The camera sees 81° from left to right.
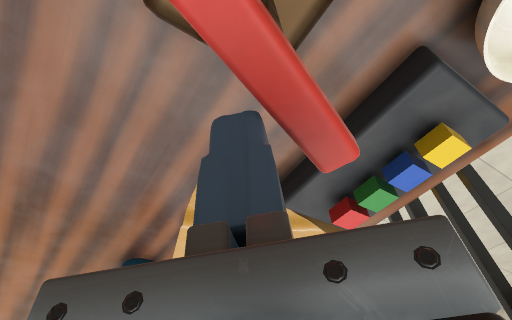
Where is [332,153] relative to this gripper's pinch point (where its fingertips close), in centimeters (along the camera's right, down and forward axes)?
(3.7, 0.3, -0.6)

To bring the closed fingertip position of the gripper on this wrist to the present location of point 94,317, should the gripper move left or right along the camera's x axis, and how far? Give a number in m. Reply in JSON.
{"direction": "left", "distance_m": 0.030}

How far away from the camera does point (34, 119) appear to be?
299 millimetres

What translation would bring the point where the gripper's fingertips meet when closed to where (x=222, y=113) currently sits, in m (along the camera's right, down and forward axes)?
(-0.030, -0.042, 0.175)

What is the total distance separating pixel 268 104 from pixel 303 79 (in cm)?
1.5

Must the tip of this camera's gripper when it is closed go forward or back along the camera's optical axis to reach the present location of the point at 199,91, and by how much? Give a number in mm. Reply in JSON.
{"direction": "forward", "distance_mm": 156}

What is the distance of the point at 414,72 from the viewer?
0.257 metres

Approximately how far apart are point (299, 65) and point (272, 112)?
0.064 feet

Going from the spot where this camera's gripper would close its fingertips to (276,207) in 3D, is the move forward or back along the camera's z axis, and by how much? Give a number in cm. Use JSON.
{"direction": "back", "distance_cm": 4.9}

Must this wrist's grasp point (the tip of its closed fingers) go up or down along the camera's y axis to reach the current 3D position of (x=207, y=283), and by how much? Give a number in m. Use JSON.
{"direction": "down", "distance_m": 0.032}

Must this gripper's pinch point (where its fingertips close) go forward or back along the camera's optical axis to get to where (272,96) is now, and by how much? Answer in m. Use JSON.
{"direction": "back", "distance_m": 0.026}

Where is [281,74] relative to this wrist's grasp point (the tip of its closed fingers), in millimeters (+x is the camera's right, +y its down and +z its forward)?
(13, -23, -32)

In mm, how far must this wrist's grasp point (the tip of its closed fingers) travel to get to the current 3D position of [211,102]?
178

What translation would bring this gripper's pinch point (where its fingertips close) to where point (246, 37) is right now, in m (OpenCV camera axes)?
(0.002, -0.031, -0.041)

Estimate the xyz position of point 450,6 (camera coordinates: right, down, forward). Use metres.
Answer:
(0.159, -0.125, 0.245)

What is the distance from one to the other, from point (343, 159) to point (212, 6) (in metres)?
0.079

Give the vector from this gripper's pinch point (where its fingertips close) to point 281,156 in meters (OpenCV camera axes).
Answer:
(0.035, 0.001, 0.222)

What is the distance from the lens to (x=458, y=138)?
0.857 ft

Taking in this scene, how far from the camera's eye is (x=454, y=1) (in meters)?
0.242

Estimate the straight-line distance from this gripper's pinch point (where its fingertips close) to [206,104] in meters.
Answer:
0.179
